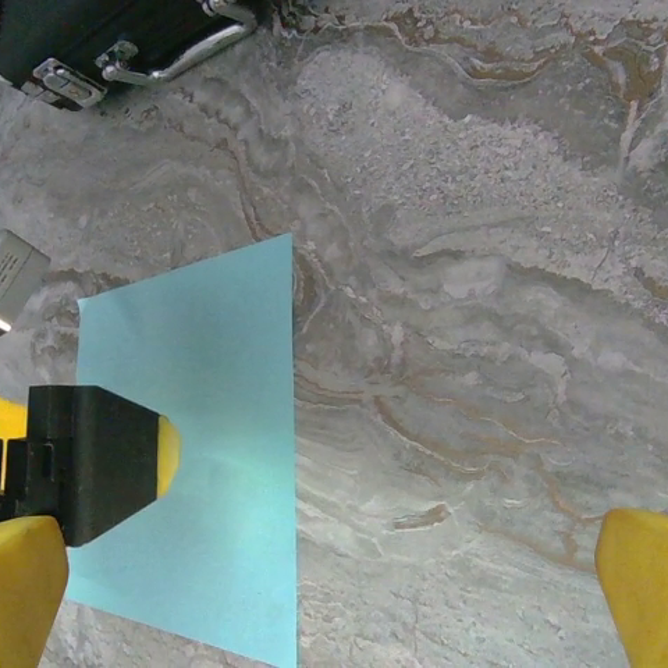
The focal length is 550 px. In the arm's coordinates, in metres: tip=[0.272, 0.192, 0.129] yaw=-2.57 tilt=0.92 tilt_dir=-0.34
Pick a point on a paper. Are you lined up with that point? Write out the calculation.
Paper: pixel (192, 341)
Where the gripper would land if lowered straight down: (545, 501)
Error right in the image ≈ -0.180 m
Error up in the image ≈ 0.081 m
Image right, in the arm's axes = (cos(yaw), sin(yaw)) = (cos(-2.57), sin(-2.57)) = (-0.841, -0.541)
Image up, in the arm's axes = (-sin(yaw), cos(yaw)) = (0.541, -0.841)
Move = error right × image right + error up × image up = -0.180 × (-0.841, -0.541) + 0.081 × (0.541, -0.841) = (0.195, 0.029) m
New position = tip + move = (0.272, 0.192) + (0.195, 0.029) = (0.467, 0.221) m
Length of the move = √(0.195² + 0.029²) = 0.197 m
Lined up (within 0.02 m)? 0.197 ≥ 0.02, so no
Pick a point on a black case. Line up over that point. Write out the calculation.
Black case: pixel (63, 52)
Where the gripper would land if lowered straight down: (545, 501)
Error right in the image ≈ -0.237 m
Error up in the image ≈ 0.262 m
Image right, in the arm's axes = (cos(yaw), sin(yaw)) = (cos(-2.57), sin(-2.57)) = (-0.841, -0.541)
Image up, in the arm's axes = (-sin(yaw), cos(yaw)) = (0.541, -0.841)
Move = error right × image right + error up × image up = -0.237 × (-0.841, -0.541) + 0.262 × (0.541, -0.841) = (0.341, -0.092) m
New position = tip + move = (0.272, 0.192) + (0.341, -0.092) = (0.613, 0.100) m
Length of the move = √(0.341² + (-0.092)²) = 0.353 m
Already lined up (within 0.02 m)? 0.353 ≥ 0.02, so no
